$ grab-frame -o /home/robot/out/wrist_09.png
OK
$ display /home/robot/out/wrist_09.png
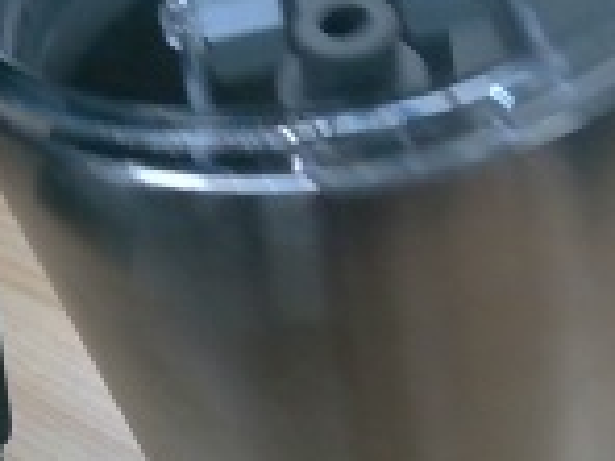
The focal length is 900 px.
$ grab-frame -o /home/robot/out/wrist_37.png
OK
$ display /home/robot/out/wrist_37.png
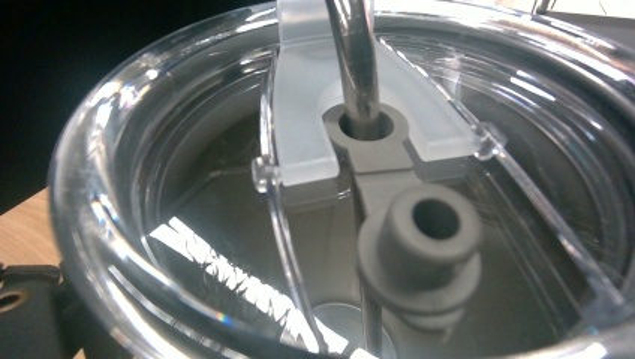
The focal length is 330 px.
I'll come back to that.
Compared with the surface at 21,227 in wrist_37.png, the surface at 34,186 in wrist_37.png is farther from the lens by 8 cm.
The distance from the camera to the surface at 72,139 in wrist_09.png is 8 cm.
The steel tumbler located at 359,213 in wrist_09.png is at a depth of 7 cm.
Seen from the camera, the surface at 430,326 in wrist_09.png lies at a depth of 9 cm.
